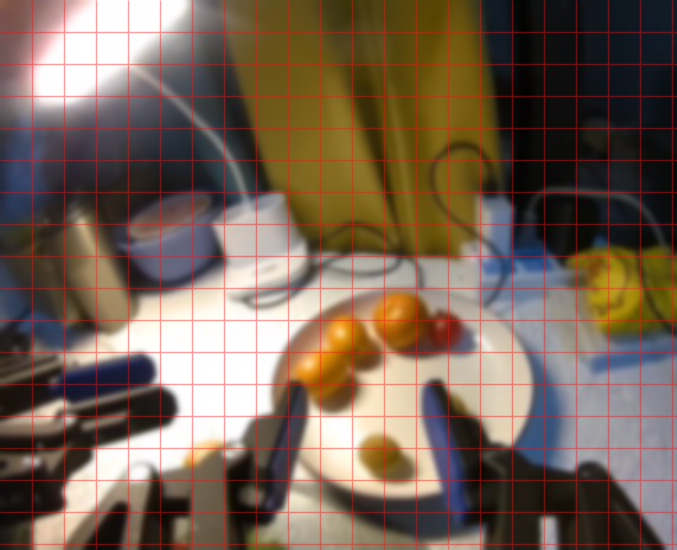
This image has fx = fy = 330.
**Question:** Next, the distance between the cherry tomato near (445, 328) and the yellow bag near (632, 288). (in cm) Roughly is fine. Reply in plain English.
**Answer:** Between the cherry tomato near (445, 328) and the yellow bag near (632, 288), the distance is 16 centimeters.

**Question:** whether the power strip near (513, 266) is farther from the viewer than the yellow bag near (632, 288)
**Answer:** Yes

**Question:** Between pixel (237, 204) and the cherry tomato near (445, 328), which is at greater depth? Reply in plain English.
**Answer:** Depth comparison of pixel (237, 204) and the cherry tomato near (445, 328): the farther is pixel (237, 204).

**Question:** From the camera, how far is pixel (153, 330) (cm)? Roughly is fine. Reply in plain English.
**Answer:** In this image, the depth of pixel (153, 330) is roughly 33 centimeters.

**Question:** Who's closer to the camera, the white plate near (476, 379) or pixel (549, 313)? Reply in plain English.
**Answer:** Between the white plate near (476, 379) and pixel (549, 313), the one that comes first in depth is the white plate near (476, 379).

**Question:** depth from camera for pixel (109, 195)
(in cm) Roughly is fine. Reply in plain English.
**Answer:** Judging by eye, pixel (109, 195) is 38 centimeters from the camera.

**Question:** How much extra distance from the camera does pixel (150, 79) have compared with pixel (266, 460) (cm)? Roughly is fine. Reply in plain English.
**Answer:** From the viewpoint, pixel (150, 79) is farther than pixel (266, 460) by approximately 15 centimeters.

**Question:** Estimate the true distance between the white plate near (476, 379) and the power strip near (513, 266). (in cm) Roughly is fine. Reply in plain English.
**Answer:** In the real scene, the white plate near (476, 379) and the power strip near (513, 266) are separated by 13 centimeters, point to point.

